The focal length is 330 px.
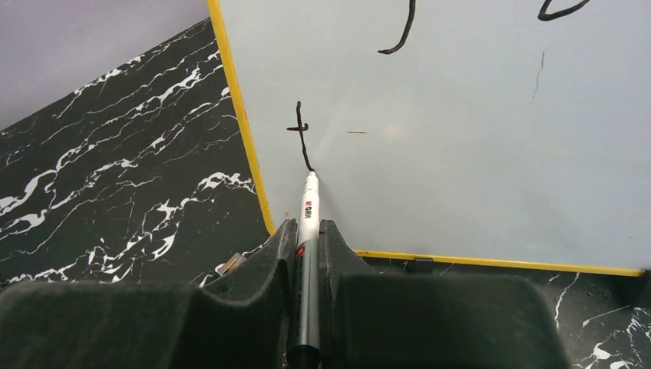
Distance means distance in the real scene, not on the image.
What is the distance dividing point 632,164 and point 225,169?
308 millimetres

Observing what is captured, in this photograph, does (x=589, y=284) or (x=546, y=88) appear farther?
(x=589, y=284)

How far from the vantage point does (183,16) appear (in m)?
0.465

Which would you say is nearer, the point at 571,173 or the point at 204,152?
the point at 571,173

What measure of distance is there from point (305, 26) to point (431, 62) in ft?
0.206

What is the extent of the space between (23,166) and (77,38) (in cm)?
18.3

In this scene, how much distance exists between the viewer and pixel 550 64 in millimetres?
149

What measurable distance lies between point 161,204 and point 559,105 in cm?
32.3

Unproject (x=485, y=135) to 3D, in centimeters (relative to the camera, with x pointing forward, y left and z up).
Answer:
(17.7, -8.5, 2.8)

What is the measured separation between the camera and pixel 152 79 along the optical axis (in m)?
0.416

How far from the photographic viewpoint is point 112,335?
0.100ft

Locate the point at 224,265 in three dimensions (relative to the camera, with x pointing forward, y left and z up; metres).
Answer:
(0.282, 0.086, -0.066)

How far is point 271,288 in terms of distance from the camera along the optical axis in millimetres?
73

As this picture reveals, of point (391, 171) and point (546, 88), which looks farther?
point (391, 171)

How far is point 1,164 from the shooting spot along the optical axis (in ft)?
1.231

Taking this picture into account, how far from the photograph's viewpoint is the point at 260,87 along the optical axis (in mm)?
182

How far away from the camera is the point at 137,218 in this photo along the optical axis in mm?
318

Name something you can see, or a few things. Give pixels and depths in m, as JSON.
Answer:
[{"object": "small t-shaped stroke", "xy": [301, 132], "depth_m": 0.197}, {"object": "slim white-and-silver marker", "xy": [309, 198], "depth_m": 0.176}]
